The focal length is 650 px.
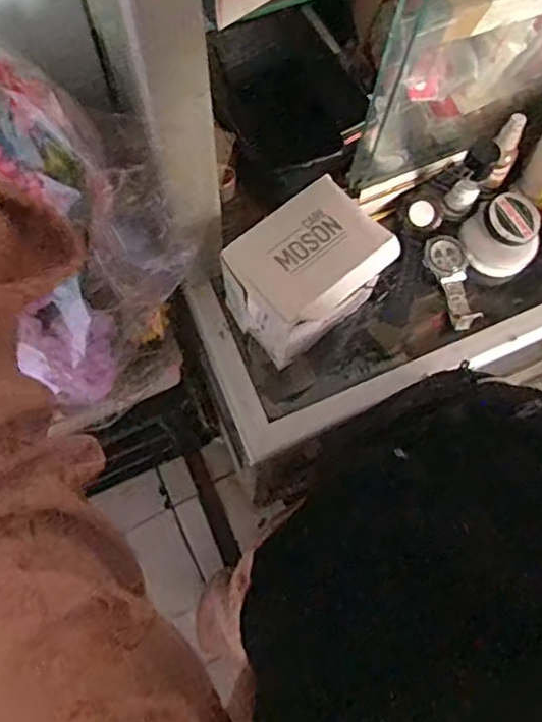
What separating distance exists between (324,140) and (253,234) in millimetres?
201

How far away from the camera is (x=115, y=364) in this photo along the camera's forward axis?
0.627 metres

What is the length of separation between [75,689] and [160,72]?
1.013 ft

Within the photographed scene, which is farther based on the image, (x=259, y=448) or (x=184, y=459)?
(x=184, y=459)

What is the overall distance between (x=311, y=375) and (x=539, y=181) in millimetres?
361

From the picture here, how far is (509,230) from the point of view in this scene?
667 millimetres

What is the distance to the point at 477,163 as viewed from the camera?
0.615 m

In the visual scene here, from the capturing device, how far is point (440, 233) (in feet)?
2.243

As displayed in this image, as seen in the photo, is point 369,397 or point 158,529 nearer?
point 369,397

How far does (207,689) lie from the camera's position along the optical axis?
298 mm

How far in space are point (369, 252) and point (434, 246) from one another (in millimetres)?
183

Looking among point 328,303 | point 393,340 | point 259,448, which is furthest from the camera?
point 393,340

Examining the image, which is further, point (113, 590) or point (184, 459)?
point (184, 459)

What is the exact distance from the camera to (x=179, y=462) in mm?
1528

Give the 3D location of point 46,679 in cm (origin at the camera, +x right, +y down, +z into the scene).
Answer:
(-7.5, 10.5, 24.3)

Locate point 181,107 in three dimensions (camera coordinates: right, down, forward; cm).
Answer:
(-5.8, -16.6, 40.7)

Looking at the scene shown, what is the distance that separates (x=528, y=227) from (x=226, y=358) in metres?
0.349

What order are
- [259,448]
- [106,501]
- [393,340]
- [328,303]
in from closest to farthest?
[328,303]
[259,448]
[393,340]
[106,501]

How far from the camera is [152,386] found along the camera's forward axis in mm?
829

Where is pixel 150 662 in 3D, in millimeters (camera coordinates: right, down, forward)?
(-45, 112, 272)

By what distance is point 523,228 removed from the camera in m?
0.671

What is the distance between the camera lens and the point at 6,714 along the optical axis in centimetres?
23.8

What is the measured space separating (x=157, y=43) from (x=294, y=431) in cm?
40.8
